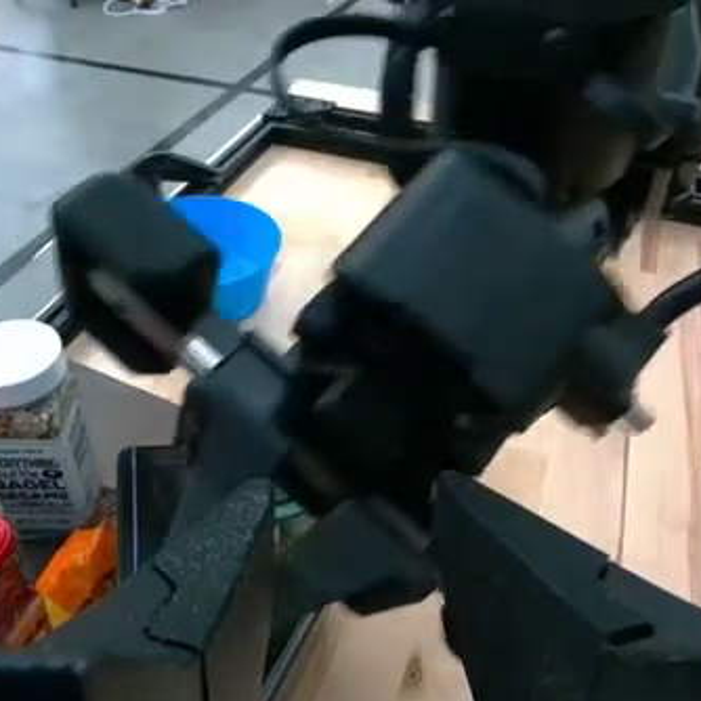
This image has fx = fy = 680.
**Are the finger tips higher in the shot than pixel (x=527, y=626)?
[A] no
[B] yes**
[B]

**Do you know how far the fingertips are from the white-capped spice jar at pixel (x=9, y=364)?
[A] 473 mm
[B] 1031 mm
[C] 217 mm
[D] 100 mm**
[C]

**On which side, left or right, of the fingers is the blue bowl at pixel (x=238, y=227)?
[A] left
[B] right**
[A]

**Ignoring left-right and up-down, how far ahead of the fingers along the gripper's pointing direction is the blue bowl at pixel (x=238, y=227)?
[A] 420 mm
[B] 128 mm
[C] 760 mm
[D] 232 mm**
[A]

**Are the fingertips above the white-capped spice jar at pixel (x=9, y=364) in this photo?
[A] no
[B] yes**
[A]

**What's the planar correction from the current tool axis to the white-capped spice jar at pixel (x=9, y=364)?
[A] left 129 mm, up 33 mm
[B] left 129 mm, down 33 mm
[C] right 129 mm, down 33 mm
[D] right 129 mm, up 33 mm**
[B]

